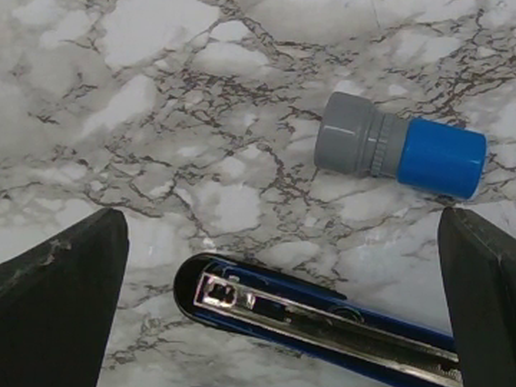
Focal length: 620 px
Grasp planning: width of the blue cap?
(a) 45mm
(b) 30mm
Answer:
b
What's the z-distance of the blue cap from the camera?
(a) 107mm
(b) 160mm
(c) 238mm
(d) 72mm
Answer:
c
